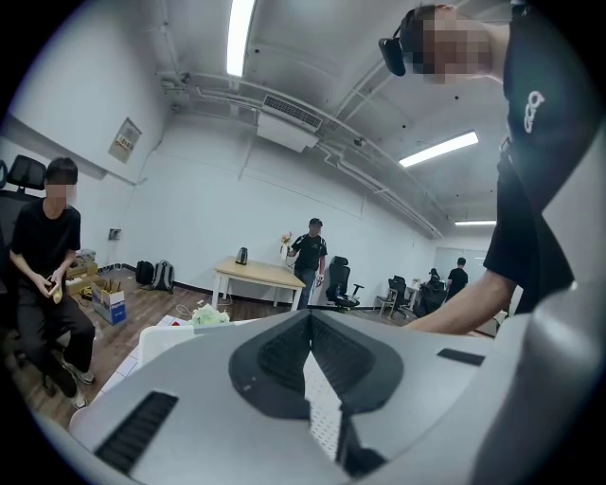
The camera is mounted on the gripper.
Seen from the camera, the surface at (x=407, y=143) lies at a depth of 2.2 m.
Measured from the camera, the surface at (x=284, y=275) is 1.9 m away.
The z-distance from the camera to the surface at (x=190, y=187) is 1.9 m.
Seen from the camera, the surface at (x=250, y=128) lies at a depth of 2.2 m.
